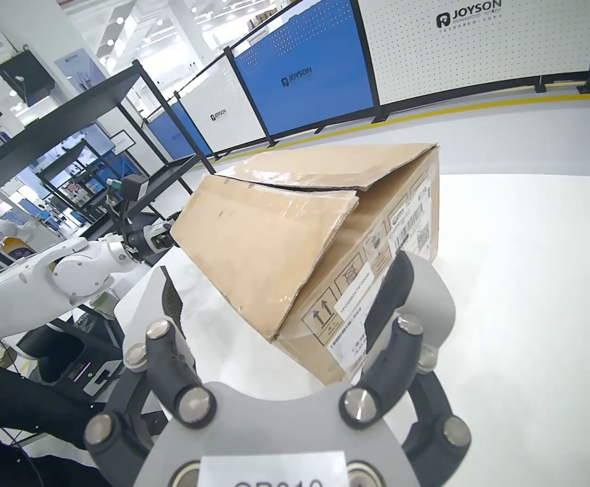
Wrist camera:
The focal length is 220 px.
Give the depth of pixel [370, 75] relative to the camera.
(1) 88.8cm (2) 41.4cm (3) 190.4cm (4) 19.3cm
(3) 190.4cm
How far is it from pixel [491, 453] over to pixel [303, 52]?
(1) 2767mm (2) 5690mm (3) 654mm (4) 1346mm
(1) 2767mm
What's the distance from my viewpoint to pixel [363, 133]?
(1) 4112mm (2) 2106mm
(2) 2106mm
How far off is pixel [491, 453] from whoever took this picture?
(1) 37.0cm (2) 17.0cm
(2) 17.0cm
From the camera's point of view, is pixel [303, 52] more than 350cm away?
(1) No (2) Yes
(1) No
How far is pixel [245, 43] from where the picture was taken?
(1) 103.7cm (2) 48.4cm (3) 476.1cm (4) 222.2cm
(4) 222.2cm
